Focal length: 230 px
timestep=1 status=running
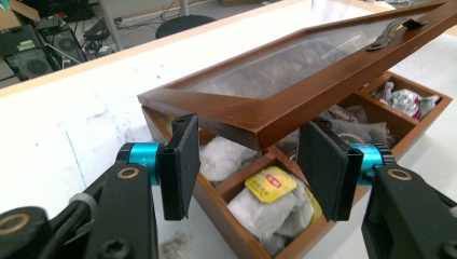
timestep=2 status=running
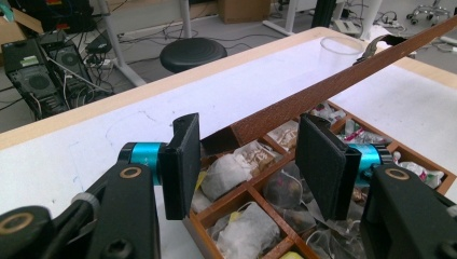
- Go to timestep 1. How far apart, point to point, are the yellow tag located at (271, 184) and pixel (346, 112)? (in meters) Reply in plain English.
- Pixel (346, 112) lies at a distance from the yellow tag located at (271, 184) of about 0.12 m.
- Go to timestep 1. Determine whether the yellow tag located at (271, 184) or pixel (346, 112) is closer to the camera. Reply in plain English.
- Between the yellow tag located at (271, 184) and pixel (346, 112), the one closer to the camera is the yellow tag located at (271, 184).
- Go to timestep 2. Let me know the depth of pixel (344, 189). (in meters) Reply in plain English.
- Pixel (344, 189) has a depth from the camera of 0.08 m.
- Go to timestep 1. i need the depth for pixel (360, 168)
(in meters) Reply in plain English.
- The range from the camera to pixel (360, 168) is 0.07 m.
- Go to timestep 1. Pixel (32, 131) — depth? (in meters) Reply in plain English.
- Pixel (32, 131) is at a depth of 0.29 m.
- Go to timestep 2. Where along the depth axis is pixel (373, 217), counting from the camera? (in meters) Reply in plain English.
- The distance between the lens and pixel (373, 217) is 0.07 m.
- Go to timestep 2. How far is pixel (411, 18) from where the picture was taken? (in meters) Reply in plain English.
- Looking through the camera, pixel (411, 18) is about 2.68 m away.
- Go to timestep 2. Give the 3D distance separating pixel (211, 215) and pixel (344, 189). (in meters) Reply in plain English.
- Between pixel (211, 215) and pixel (344, 189), the distance is 0.17 m.
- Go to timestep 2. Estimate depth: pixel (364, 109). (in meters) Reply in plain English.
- The z-distance from the camera to pixel (364, 109) is 0.42 m.
